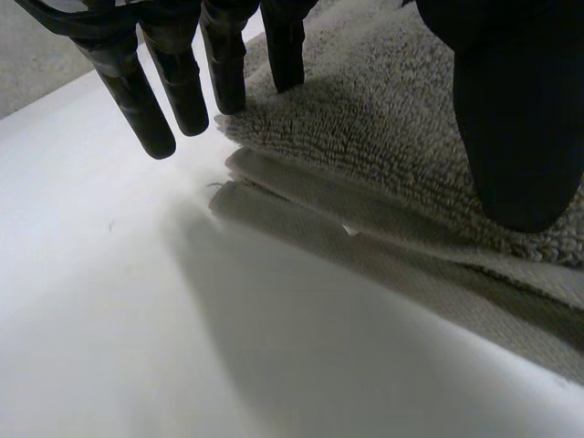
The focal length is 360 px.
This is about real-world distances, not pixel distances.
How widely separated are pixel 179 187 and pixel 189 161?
0.028m

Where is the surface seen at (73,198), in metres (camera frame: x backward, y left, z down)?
(-0.260, 0.160, -0.017)

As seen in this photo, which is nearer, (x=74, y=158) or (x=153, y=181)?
(x=153, y=181)

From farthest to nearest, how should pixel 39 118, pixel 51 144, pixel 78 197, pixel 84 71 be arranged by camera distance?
pixel 84 71 → pixel 39 118 → pixel 51 144 → pixel 78 197

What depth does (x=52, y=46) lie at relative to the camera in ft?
1.865

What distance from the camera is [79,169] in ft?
0.967

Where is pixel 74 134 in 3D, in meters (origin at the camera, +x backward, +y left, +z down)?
(-0.368, 0.226, -0.091)

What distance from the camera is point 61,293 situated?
18.6 centimetres

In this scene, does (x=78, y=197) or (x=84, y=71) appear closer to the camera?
(x=78, y=197)

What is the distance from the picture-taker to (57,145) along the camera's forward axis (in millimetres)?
361

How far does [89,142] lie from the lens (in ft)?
1.090

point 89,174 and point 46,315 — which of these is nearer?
point 46,315

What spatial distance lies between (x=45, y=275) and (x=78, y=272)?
0.027 metres

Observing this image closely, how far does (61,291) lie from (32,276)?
1.38 inches

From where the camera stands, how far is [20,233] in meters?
0.249

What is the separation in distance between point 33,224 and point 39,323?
0.356 ft

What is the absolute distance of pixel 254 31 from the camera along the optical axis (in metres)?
0.412

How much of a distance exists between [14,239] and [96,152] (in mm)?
98

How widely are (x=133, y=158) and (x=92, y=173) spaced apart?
38 millimetres

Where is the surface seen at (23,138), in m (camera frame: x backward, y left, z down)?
(-0.433, 0.329, -0.102)

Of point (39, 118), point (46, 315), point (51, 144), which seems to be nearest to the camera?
point (46, 315)

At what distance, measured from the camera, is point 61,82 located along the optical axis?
0.595 m

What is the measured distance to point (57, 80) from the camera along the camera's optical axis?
591 mm
